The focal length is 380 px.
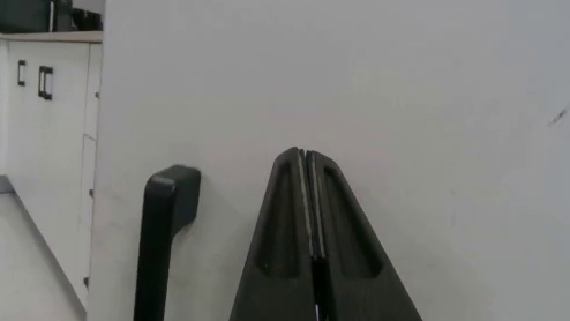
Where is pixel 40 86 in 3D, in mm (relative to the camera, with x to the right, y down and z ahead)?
(-793, -242, 1217)

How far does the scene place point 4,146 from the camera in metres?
1.672

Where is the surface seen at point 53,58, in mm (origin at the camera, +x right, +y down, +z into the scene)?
(-687, -303, 1116)

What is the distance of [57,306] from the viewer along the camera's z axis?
116.5 cm

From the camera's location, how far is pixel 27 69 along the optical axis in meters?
1.352

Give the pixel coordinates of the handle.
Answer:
[158,267]

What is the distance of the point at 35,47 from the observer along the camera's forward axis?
1265mm

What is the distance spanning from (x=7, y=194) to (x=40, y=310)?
3.096 ft

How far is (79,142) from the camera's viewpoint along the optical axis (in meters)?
0.992

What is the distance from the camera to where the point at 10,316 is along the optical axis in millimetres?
1077

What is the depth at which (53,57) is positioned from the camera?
1.115 m

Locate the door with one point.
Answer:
(463, 139)

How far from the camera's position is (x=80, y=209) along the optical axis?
989 millimetres
